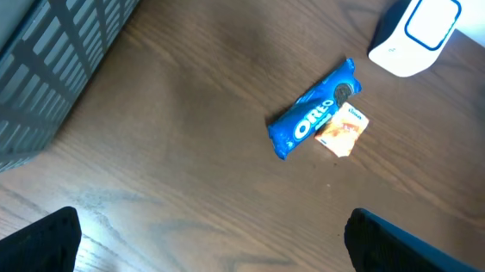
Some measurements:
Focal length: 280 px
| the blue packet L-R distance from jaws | right by 6.2 in |
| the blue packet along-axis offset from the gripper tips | 12.3 in |
